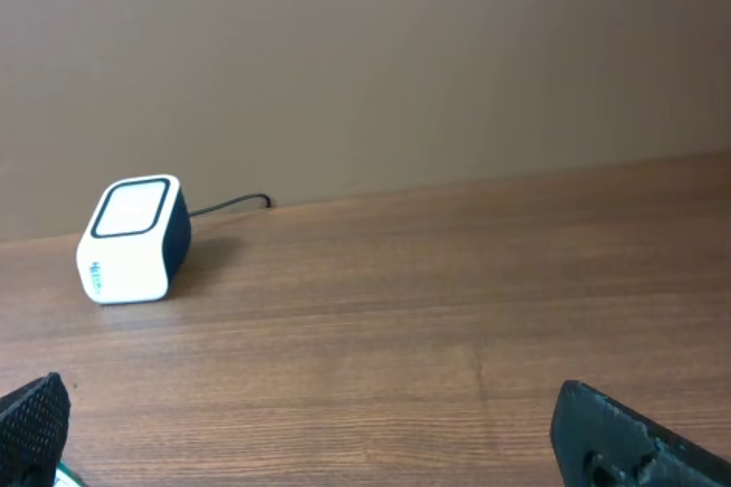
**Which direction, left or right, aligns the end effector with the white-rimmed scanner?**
Left, no doubt.

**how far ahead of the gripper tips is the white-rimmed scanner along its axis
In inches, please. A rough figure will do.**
14 inches from the fingertips.

